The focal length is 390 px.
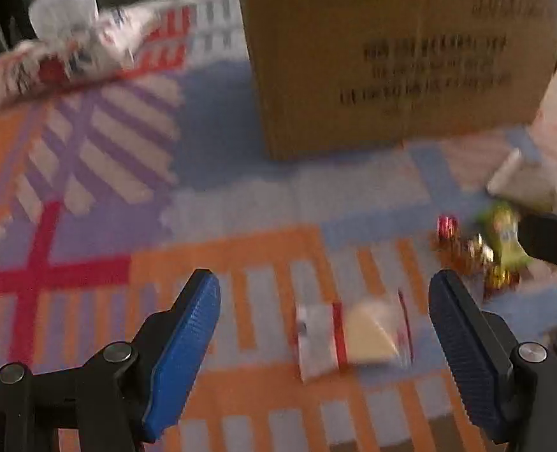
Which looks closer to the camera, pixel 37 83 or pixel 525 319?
pixel 525 319

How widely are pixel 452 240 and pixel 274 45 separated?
15.5 centimetres

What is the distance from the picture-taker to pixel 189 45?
1.411 feet

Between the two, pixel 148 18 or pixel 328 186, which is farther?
pixel 148 18

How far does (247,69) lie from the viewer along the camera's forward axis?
0.377m

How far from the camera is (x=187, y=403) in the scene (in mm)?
192

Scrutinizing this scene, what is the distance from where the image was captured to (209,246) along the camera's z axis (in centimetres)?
25.1

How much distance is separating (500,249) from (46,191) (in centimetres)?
35.7

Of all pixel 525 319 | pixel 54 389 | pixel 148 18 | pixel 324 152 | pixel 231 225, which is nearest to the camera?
pixel 54 389

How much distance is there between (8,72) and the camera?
0.391 metres

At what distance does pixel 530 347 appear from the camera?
0.071m

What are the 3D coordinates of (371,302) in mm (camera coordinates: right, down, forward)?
(51, 44, 212)

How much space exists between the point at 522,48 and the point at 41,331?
383mm

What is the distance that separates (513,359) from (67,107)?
0.456m

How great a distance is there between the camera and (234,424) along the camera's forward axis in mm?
182

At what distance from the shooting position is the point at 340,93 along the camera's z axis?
0.237 m

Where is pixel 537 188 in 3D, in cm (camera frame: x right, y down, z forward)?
(17.1, -2.1, 21.8)

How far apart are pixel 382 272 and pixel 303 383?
0.079 m

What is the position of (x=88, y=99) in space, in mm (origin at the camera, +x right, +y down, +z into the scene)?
(-218, -134, 388)

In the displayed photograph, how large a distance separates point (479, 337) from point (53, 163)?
1.213 feet

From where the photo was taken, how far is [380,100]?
24.4 cm

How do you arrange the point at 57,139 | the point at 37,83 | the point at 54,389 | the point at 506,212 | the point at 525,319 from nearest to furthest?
the point at 54,389, the point at 525,319, the point at 506,212, the point at 57,139, the point at 37,83

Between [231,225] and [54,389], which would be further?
[231,225]
